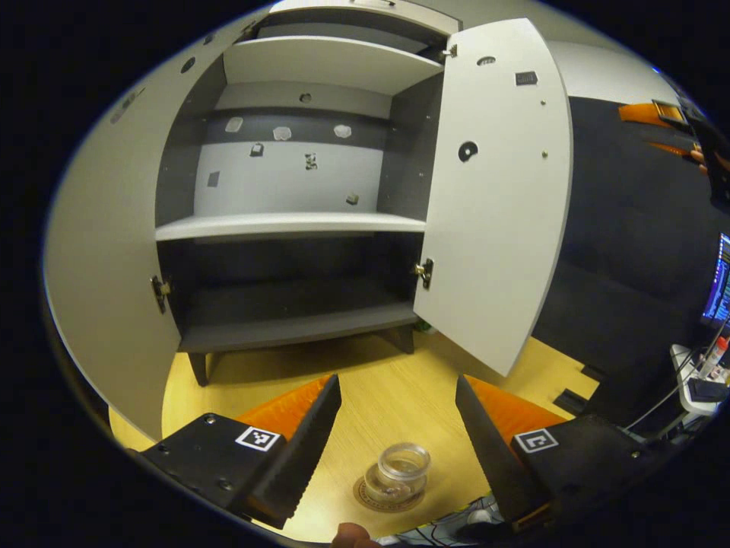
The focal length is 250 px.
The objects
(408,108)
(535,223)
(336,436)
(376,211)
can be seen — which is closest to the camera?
(535,223)

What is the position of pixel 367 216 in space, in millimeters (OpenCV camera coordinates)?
(3, -125, 456)

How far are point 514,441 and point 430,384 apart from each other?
1.210 ft

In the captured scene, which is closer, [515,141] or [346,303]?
[515,141]

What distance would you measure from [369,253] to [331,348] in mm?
291

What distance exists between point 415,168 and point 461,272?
0.914 ft

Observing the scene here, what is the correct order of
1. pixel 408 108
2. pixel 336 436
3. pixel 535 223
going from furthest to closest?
pixel 408 108 → pixel 336 436 → pixel 535 223

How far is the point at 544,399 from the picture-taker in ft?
1.013

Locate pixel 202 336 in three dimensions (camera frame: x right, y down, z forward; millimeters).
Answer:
(-277, 113, 330)

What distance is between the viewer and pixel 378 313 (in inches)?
16.93

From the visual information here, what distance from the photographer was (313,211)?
0.589 metres

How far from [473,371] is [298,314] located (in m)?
0.360

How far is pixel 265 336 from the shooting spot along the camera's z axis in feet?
1.160

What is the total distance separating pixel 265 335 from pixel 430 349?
332 millimetres

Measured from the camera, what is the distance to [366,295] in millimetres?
499

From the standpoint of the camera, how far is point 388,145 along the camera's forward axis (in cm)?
55.5

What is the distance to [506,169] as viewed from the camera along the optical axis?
24.3cm

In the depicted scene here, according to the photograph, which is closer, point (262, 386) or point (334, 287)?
point (262, 386)

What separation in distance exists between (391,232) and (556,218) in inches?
14.11

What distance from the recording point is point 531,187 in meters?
0.213

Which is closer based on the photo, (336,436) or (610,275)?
(336,436)

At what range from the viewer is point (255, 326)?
0.378m

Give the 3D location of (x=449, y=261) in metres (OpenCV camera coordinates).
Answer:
(0.128, -0.022, 0.351)
